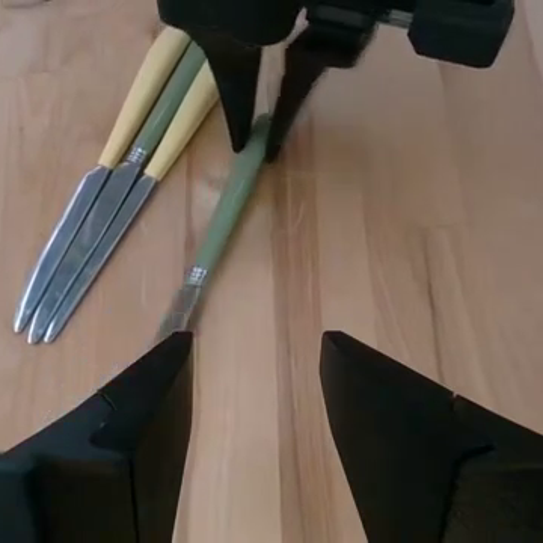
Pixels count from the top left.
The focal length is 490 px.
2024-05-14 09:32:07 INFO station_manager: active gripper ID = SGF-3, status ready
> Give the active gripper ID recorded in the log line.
SGF-3
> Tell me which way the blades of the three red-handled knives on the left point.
None of those knives has a red handle; two handles are cream and one is green, and their blades point toward the lower left.
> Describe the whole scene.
Three table knives lie side by side on a light wooden surface at the left, two with cream handles and one with a green handle. Near the middle, a black gripper at the top has its fingers at the end of another green handle. Two more dark gripper fingers reach in from the bottom of the view.
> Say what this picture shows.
Black gripper fingers are around a green-handled utensil on a wooden surface, next to three table knives with cream and green handles.
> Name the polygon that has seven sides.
A heptagon
> How big is the gap between the gripper tips and the green-handled knife @ x=231, y=204 in millimeters? Number only.
166
